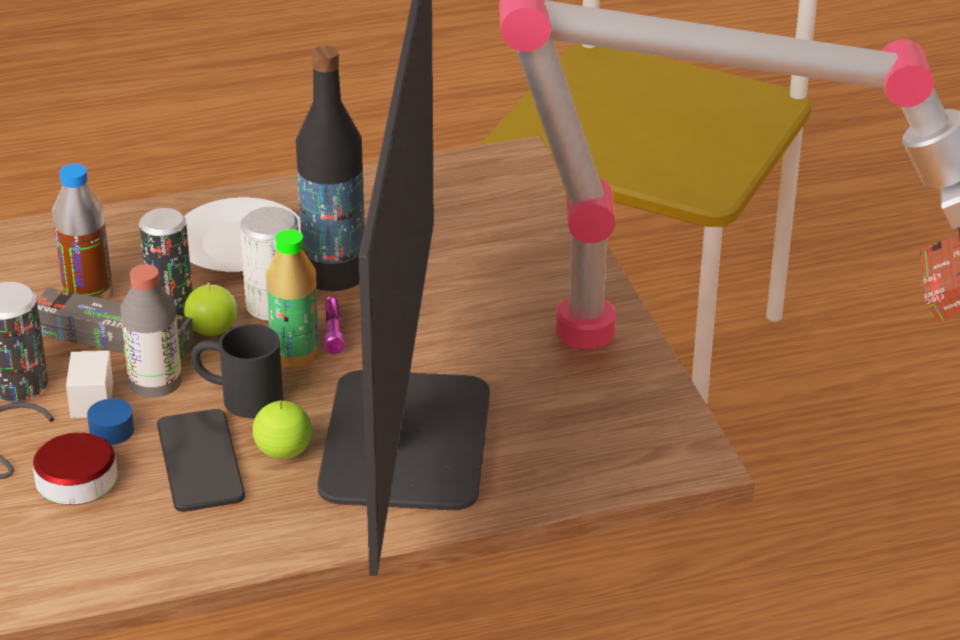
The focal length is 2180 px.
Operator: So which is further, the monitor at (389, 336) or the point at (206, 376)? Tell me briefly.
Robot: The point at (206, 376) is farther.
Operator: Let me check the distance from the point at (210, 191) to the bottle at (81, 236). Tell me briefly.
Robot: They're about 0.29 meters apart.
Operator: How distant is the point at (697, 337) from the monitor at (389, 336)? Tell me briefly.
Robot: approx 1.50 meters
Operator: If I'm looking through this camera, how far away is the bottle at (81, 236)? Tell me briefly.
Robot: Close to 2.49 meters.
